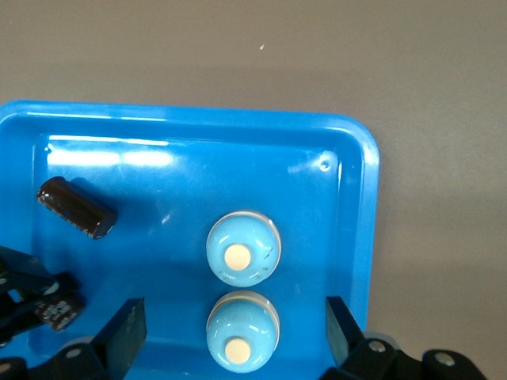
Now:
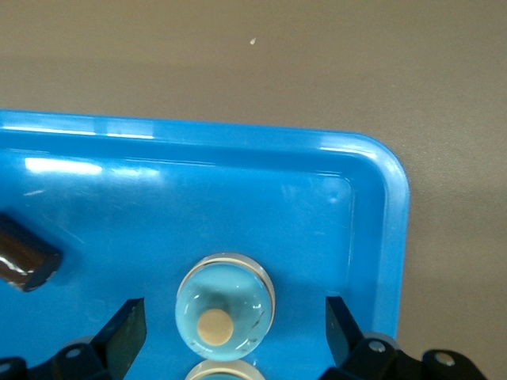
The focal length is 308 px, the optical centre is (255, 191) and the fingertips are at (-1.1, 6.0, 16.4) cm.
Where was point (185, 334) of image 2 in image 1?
[214, 265]
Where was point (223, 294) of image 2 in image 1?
[242, 235]
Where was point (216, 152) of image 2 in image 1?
[232, 131]
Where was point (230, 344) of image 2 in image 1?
[248, 271]
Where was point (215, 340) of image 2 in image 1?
[237, 265]
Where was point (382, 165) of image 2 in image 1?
[360, 139]
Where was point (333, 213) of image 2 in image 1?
[325, 177]
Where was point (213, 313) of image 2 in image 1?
[236, 248]
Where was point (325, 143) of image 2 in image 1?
[318, 122]
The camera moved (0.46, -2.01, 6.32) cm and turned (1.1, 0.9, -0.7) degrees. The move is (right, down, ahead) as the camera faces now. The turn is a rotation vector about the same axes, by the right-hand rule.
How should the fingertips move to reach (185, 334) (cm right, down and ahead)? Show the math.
In image 1: (214, 265)
Lens distortion: small
Without the rotation = (214, 265) rotated by (-1.1, -0.9, 0.7) degrees = (208, 271)
Shift in y = 271 - 334 = -63 px
Pixels from centre = 271 - 191 = 80 px
Depth = (focal length × move down - pixels from centre × move ahead) / shift = (308 × (-2.01) - 80 × 6.32) / (-63) = (-619.08 - 505.6) / (-63) = -1124.68 / (-63) = 17.9 cm
Right of the camera = (x - centre x) × depth / focal length = (185 - 255) × 17.9 / 308 = -4.1 cm
Down from the camera = (y - centre y) × depth / focal length = (334 - 191) × 17.9 / 308 = 8.3 cm
Offset = (right, down, depth) - fingertips = (-4.1, 8.3, 17.9) - (-1.1, 6.0, 16.4) = (-3.0, 2.3, 1.5) cm
Is that point where the fingertips would close? no
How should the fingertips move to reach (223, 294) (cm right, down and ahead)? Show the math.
In image 1: (242, 235)
Lens distortion: small
Without the rotation = (242, 235) rotated by (-1.1, -0.9, 0.7) degrees = (237, 241)
Shift in y = 241 - 294 = -53 px
Pixels from centre = 241 - 191 = 50 px
Depth = (focal length × move down - pixels from centre × move ahead) / shift = (308 × (-2.01) - 50 × 6.32) / (-53) = (-619.08 - 316) / (-53) = -935.08 / (-53) = 17.6 cm
Right of the camera = (x - centre x) × depth / focal length = (223 - 255) × 17.6 / 308 = -1.8 cm
Down from the camera = (y - centre y) × depth / focal length = (294 - 191) × 17.6 / 308 = 5.9 cm
Offset = (right, down, depth) - fingertips = (-1.8, 5.9, 17.6) - (-1.1, 6.0, 16.4) = (-0.7, -0.1, 1.2) cm
Is that point where the fingertips would close? maybe
